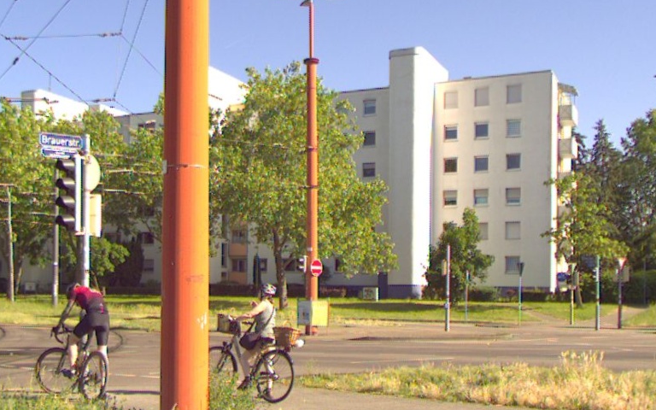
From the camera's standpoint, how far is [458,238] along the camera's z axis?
6081 centimetres

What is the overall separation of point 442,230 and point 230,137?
1683cm

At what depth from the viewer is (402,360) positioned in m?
17.2

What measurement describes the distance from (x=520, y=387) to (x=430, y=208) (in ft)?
209

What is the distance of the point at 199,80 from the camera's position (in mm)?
7817

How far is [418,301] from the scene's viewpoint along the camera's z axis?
202ft

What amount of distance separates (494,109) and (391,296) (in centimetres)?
2001

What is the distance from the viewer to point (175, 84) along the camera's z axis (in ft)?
24.9

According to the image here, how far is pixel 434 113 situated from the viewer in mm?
76175

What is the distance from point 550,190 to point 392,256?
47.7ft

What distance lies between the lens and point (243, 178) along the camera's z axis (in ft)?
168

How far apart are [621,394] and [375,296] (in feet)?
175

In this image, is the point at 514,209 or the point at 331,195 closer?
the point at 331,195

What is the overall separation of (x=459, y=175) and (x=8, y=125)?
39.0 m

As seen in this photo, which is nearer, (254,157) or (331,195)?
(254,157)

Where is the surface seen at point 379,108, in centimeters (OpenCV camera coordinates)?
(445, -831, 7810)

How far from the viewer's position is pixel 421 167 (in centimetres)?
7395

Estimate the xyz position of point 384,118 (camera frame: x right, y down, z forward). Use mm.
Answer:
(4899, -7372, 77912)

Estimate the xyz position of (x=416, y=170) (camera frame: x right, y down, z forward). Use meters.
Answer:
(7.25, -2.69, 72.49)

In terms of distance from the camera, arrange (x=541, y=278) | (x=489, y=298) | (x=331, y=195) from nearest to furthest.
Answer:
(x=331, y=195) < (x=489, y=298) < (x=541, y=278)

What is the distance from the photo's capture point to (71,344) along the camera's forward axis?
11.7 metres

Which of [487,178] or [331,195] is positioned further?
[487,178]

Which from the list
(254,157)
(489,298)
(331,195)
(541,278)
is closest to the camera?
(254,157)
